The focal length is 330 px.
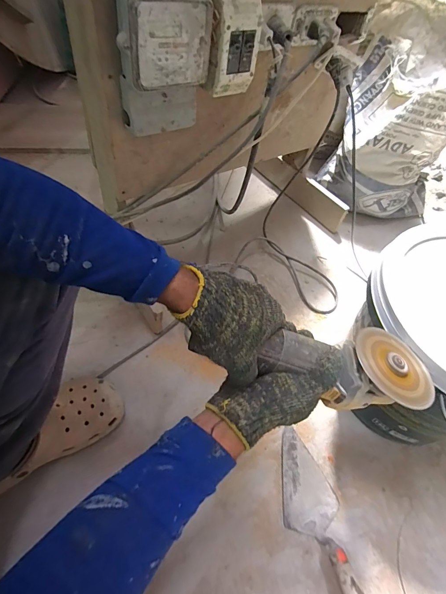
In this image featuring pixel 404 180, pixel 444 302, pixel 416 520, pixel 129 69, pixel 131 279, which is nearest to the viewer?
pixel 131 279

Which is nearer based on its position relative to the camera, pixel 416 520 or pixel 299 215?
pixel 416 520

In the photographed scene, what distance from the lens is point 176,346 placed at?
0.761 metres

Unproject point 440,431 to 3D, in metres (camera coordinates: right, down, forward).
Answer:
(0.344, 0.206, 0.530)

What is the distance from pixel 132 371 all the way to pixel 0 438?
258 mm

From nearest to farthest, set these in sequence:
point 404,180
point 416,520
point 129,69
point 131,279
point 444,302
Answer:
point 131,279, point 129,69, point 444,302, point 416,520, point 404,180

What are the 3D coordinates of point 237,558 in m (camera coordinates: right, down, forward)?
(0.026, 0.406, 0.576)

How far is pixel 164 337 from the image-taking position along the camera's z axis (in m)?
0.766

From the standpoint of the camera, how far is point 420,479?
639 mm

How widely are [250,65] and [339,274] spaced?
0.578m

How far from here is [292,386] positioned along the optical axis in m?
0.356

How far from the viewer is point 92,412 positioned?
0.630m

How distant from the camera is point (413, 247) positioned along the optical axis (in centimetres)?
51.3

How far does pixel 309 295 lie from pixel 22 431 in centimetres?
63.7

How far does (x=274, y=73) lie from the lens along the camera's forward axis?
51.1 centimetres

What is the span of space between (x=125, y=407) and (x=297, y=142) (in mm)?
741

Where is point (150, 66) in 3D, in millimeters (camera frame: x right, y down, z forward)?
(-97, -311, 410)

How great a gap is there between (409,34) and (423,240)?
717 millimetres

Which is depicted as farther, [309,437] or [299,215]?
[299,215]

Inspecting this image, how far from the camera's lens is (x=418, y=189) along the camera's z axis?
99.8 centimetres

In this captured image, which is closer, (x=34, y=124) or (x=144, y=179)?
(x=144, y=179)

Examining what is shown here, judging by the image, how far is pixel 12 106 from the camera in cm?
123.9

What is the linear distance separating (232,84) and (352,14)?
36.0 cm
